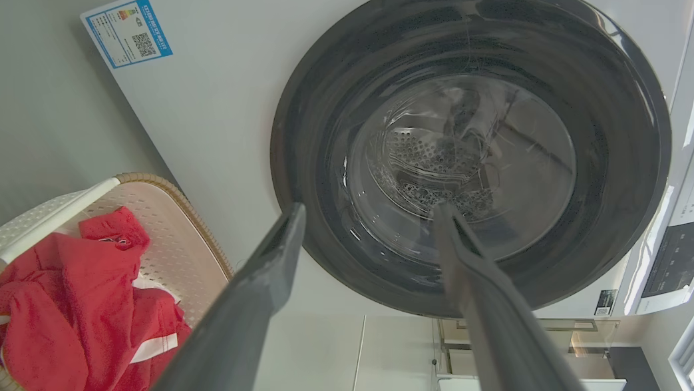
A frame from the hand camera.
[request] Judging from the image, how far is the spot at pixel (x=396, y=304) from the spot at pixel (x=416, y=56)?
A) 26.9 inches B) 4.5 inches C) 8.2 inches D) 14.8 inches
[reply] D)
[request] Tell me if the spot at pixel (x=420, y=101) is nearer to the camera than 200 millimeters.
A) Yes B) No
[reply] B)
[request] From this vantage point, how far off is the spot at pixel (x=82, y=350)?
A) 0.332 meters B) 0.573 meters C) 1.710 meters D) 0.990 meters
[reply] A)
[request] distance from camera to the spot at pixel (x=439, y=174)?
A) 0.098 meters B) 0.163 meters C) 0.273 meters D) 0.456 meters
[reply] D)
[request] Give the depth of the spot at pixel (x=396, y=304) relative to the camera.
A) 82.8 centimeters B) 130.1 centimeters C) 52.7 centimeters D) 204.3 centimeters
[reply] C)
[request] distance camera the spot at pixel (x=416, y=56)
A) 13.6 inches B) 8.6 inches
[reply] A)
